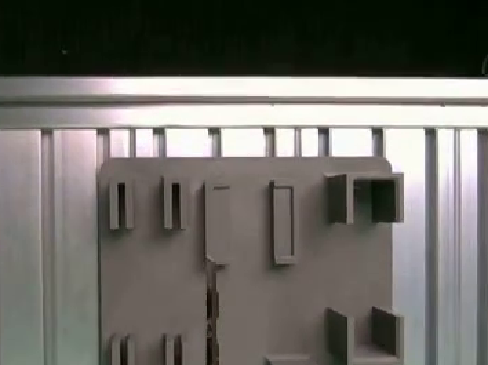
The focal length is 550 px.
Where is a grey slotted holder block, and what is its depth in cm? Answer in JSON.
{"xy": [295, 230], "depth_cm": 37.5}
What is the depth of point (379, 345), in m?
0.37
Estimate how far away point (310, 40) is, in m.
1.19
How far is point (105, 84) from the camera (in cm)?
38.5
